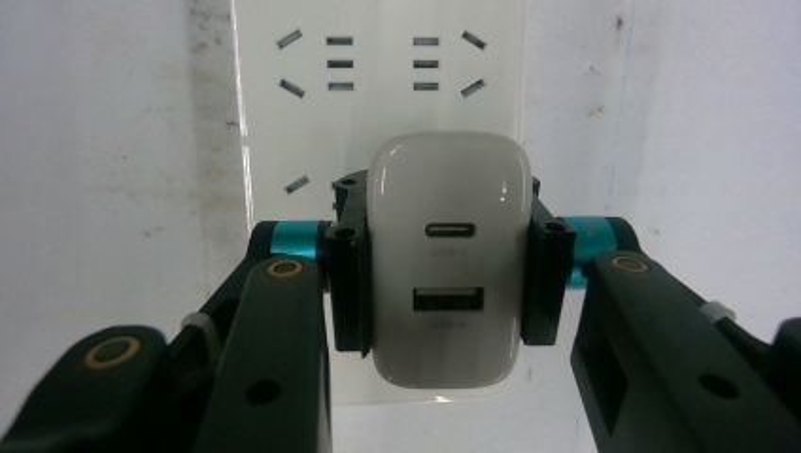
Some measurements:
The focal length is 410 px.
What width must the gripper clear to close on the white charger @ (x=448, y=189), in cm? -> 2.8
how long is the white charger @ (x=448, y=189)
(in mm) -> 49
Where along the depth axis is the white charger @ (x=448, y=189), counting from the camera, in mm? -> 72
